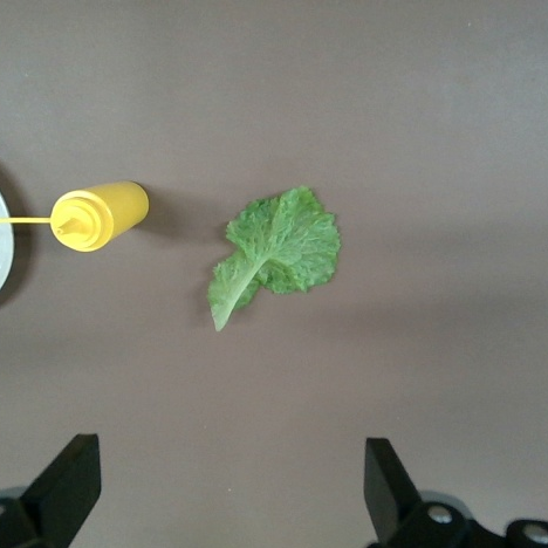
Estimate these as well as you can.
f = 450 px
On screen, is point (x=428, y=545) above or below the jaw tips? Below.
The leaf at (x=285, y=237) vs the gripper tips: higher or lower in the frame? Higher.
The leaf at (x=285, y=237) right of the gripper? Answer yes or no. Yes.
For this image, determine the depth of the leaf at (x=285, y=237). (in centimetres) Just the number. 48.0
